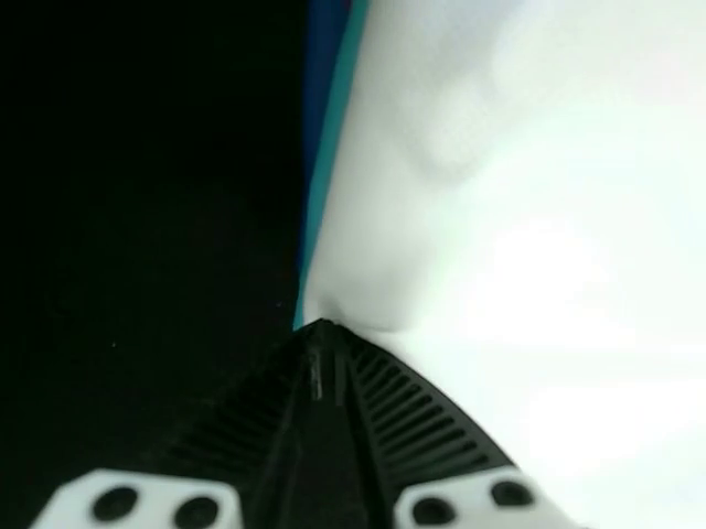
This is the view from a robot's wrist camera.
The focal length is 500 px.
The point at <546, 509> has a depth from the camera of 3 in.
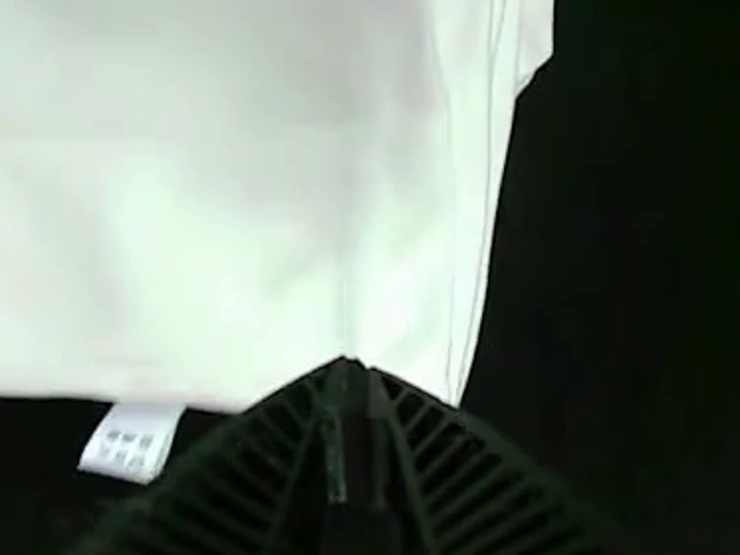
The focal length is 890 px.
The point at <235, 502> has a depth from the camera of 4 in.
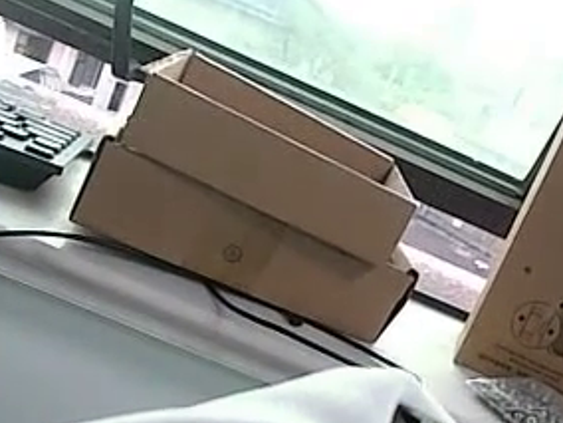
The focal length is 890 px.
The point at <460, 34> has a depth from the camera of 37 in.
